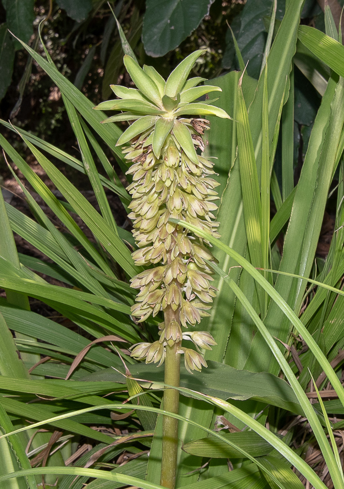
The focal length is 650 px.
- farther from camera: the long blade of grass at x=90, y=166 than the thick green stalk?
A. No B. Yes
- B
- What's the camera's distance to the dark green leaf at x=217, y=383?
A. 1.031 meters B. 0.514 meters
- B
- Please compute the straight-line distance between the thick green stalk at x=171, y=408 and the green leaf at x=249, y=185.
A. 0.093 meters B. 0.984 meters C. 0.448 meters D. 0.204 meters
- D
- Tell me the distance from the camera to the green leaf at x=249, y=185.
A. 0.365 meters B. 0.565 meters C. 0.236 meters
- B
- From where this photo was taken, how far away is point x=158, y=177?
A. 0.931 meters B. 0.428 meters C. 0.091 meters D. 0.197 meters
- B
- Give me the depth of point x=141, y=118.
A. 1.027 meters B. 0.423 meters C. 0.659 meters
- B
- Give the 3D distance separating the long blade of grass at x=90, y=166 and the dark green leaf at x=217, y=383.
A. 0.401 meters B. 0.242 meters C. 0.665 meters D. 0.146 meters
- B
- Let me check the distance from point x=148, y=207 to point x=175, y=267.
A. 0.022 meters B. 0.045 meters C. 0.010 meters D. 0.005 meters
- B
